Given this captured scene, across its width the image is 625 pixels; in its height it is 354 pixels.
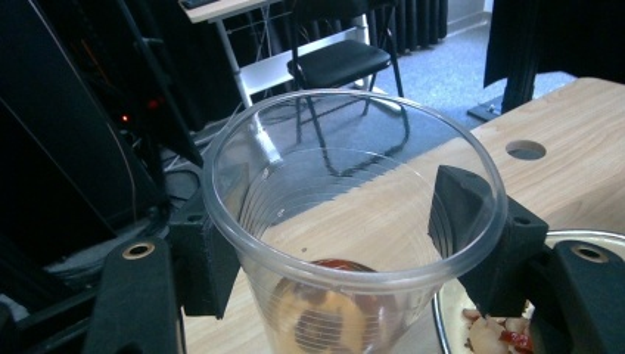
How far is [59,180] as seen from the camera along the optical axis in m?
1.16

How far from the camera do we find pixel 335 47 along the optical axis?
1.50m

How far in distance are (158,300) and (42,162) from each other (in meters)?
1.39

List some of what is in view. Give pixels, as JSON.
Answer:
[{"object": "clear plastic cup", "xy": [354, 221]}]

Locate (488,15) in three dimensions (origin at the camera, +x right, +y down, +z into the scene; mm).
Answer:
(1432, -1317, 2583)

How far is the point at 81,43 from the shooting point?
1.58m

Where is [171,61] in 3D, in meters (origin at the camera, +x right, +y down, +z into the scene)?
(-0.819, -0.675, 1.850)

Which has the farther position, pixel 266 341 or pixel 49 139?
pixel 49 139

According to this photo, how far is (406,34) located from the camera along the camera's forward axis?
7.619 ft

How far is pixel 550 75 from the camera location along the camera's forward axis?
1773mm

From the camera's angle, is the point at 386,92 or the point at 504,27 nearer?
the point at 504,27

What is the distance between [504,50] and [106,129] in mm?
1626

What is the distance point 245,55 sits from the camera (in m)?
1.87

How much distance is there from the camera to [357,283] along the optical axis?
0.06 m

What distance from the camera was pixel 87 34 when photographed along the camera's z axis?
1.56 metres

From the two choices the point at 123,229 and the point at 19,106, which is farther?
the point at 123,229

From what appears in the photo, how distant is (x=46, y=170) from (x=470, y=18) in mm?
2915

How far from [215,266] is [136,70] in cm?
183.7
